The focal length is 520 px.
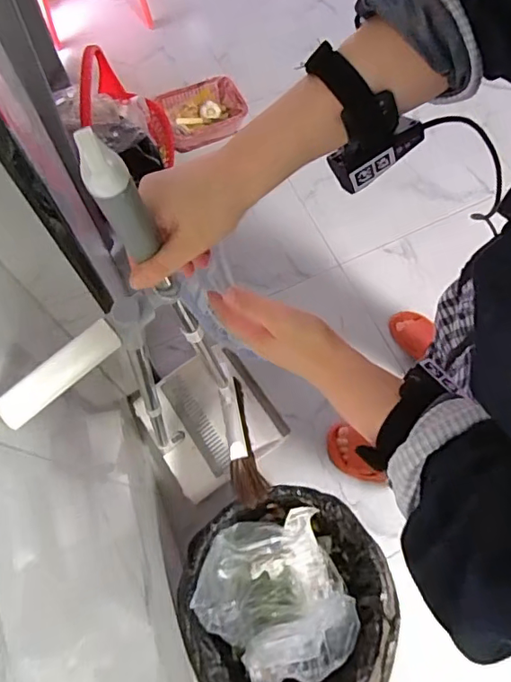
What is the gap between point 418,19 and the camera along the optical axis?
256 mm

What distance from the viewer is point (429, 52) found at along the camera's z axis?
0.881 ft

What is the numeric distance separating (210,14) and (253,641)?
5.107 ft

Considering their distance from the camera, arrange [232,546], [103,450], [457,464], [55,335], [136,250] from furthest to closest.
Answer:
[103,450] → [232,546] → [55,335] → [136,250] → [457,464]

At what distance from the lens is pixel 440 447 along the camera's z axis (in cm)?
32.9

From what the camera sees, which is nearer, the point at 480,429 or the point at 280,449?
the point at 480,429

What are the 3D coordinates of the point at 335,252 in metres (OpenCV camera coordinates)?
(0.192, -0.226, 1.207)

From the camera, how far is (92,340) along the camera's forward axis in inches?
16.74

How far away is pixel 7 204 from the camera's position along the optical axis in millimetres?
465

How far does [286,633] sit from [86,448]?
43.3 cm

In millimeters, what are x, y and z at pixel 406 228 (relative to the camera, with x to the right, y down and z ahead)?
(368, -289, 1221)

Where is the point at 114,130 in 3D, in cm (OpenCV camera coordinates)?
(-28.1, -43.4, 98.8)

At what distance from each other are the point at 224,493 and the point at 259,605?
33.5cm

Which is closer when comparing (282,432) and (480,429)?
(480,429)

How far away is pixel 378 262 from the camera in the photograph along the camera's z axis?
122.3 cm

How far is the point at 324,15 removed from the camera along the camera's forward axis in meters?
1.453

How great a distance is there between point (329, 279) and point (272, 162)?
89.6 centimetres

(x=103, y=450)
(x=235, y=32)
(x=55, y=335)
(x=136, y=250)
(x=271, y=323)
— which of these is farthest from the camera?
(x=235, y=32)

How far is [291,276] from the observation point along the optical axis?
3.898 ft

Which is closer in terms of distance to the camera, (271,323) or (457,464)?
(457,464)

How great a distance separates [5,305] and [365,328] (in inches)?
29.27

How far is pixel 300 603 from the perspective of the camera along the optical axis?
829 millimetres

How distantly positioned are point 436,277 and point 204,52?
0.943 meters
